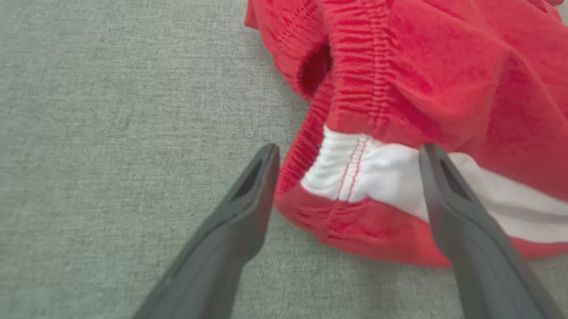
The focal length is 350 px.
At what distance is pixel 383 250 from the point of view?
0.378ft

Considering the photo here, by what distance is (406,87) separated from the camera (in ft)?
0.339

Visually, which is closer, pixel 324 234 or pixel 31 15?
pixel 324 234

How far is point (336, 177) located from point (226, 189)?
47 millimetres

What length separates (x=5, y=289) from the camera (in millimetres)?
116

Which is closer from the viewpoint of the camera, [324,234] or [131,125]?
[324,234]

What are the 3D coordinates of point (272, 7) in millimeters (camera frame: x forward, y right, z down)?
(142, -5, -63)

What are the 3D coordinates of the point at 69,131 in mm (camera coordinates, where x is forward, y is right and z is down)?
(145, -82, -11)

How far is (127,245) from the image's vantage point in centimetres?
12.4

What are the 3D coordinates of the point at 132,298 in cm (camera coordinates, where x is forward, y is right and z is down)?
(11.6, -4.6, 4.3)

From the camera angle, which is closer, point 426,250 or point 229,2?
point 426,250

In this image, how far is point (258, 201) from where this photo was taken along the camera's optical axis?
0.293 feet

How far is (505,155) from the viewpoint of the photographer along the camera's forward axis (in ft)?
0.409

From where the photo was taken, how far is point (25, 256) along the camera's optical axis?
0.121 m

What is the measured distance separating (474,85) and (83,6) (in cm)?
19.1

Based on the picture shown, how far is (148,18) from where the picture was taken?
0.182 metres

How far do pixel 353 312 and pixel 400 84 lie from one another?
7.7 centimetres

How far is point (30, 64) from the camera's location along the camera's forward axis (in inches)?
6.38

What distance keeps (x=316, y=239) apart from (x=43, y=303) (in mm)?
86

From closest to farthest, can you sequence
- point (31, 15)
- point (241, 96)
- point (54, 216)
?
point (54, 216), point (241, 96), point (31, 15)

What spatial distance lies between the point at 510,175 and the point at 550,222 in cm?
3.1

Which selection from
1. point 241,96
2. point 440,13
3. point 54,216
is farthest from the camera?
point 241,96

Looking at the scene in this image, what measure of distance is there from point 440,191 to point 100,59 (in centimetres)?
15.7
